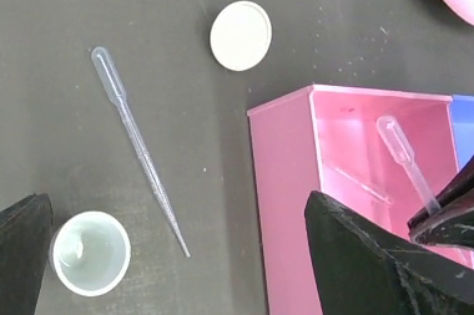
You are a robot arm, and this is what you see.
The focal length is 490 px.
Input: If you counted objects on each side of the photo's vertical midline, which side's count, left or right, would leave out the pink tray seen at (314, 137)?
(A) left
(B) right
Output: (A) left
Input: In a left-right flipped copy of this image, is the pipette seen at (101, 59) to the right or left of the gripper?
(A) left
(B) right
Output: (B) right
